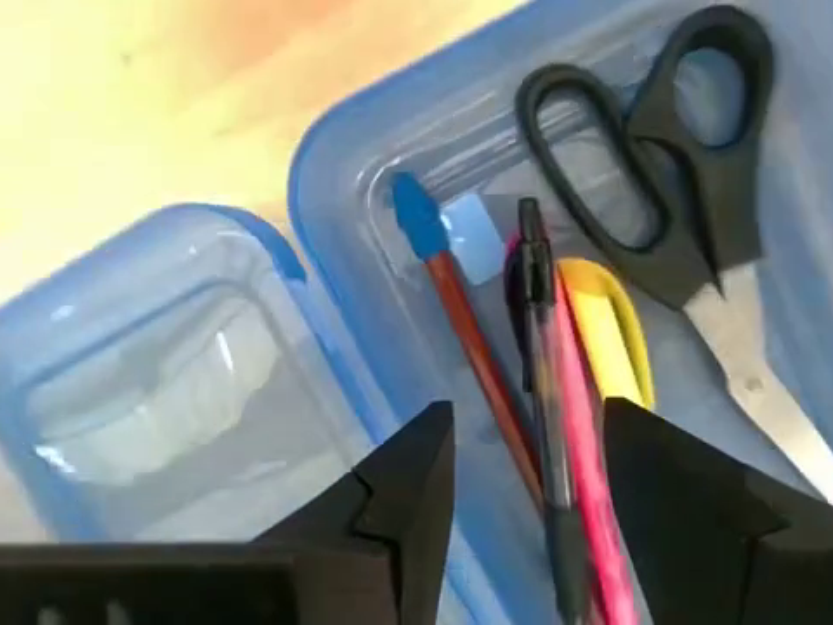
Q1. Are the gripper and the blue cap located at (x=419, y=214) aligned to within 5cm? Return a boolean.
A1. True

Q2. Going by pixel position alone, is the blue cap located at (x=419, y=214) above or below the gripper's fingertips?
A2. Above

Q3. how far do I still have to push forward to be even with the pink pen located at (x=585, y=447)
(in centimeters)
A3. ~4.3cm

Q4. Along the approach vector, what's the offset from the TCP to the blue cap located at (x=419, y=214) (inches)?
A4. ~2.6in

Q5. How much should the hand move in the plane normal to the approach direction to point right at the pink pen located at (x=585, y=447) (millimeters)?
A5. Right 23mm, down 34mm

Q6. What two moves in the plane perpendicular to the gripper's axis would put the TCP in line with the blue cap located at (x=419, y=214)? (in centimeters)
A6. Left 2.5cm, up 2.9cm

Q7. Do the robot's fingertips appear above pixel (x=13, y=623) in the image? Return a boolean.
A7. True

